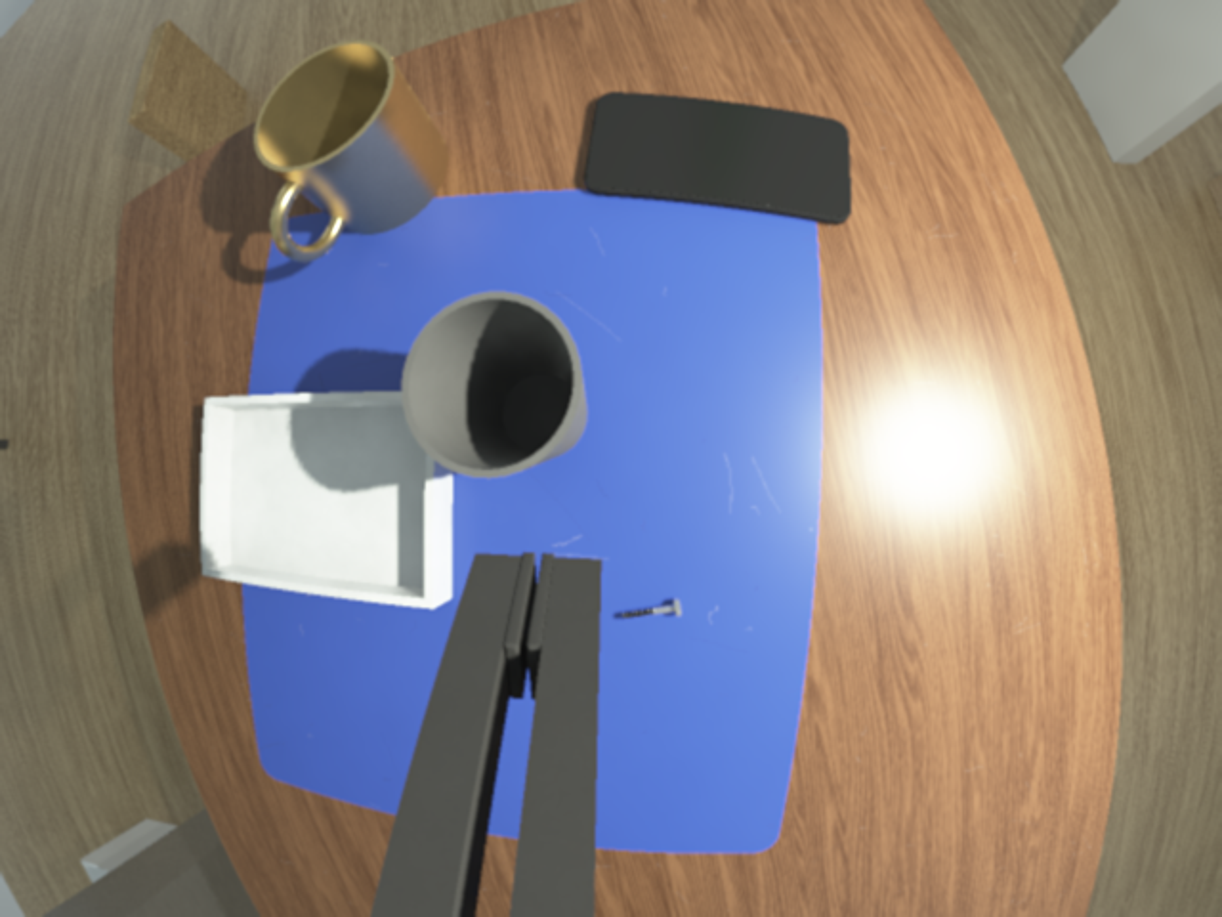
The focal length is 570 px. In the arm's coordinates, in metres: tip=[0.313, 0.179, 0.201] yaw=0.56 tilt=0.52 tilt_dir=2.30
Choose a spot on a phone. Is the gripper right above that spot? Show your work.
Phone: pixel (720, 155)
Going straight down, the gripper lands at: (618, 512)
Error right in the image ~ 0.055 m
Error up in the image ~ 0.208 m
Image right, in the arm's axes = (cos(yaw), sin(yaw)) = (cos(0.56), sin(0.56)) = (0.847, 0.531)
Image up, in the arm's axes = (-sin(yaw), cos(yaw)) = (-0.531, 0.847)
Move = error right * image right + error up * image up = 0.055 * (0.847, 0.531) + 0.208 * (-0.531, 0.847) = (-0.064, 0.205) m
New position = tip + move = (0.313, 0.179) + (-0.064, 0.205) = (0.249, 0.384) m
Length of the move = sqrt((-0.064)**2 + 0.205**2) = 0.215 m
Lined up (within 0.02 m)? 0.215 >= 0.02, so no
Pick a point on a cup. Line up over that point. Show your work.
Cup: pixel (495, 386)
Going straight down, the gripper lands at: (618, 512)
Error right in the image ~ -0.064 m
Error up in the image ~ 0.062 m
Image right, in the arm's axes = (cos(yaw), sin(yaw)) = (cos(0.56), sin(0.56)) = (0.847, 0.531)
Image up, in the arm's axes = (-sin(yaw), cos(yaw)) = (-0.531, 0.847)
Move = error right * image right + error up * image up = -0.064 * (0.847, 0.531) + 0.062 * (-0.531, 0.847) = (-0.087, 0.019) m
New position = tip + move = (0.313, 0.179) + (-0.087, 0.019) = (0.226, 0.198) m
Length of the move = sqrt((-0.087)**2 + 0.019**2) = 0.089 m
Lined up already (within 0.02 m)? 0.089 >= 0.02, so no
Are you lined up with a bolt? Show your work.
Bolt: pixel (655, 610)
Going straight down, the gripper lands at: (618, 512)
Error right in the image ~ 0.023 m
Error up in the image ~ -0.051 m
Image right, in the arm's axes = (cos(yaw), sin(yaw)) = (cos(0.56), sin(0.56)) = (0.847, 0.531)
Image up, in the arm's axes = (-sin(yaw), cos(yaw)) = (-0.531, 0.847)
Move = error right * image right + error up * image up = 0.023 * (0.847, 0.531) + (-0.051) * (-0.531, 0.847) = (0.047, -0.031) m
New position = tip + move = (0.313, 0.179) + (0.047, -0.031) = (0.360, 0.148) m
Length of the move = sqrt(0.047**2 + (-0.031)**2) = 0.056 m
Lined up (within 0.02 m)? 0.056 >= 0.02, so no
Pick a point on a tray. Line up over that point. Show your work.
Tray: pixel (325, 497)
Going straight down, the gripper lands at: (618, 512)
Error right in the image ~ -0.177 m
Error up in the image ~ -0.001 m
Image right, in the arm's axes = (cos(yaw), sin(yaw)) = (cos(0.56), sin(0.56)) = (0.847, 0.531)
Image up, in the arm's axes = (-sin(yaw), cos(yaw)) = (-0.531, 0.847)
Move = error right * image right + error up * image up = -0.177 * (0.847, 0.531) + (-0.001) * (-0.531, 0.847) = (-0.149, -0.095) m
New position = tip + move = (0.313, 0.179) + (-0.149, -0.095) = (0.164, 0.084) m
Length of the move = sqrt((-0.149)**2 + (-0.095)**2) = 0.177 m
Lined up already (within 0.02 m)? 0.177 >= 0.02, so no
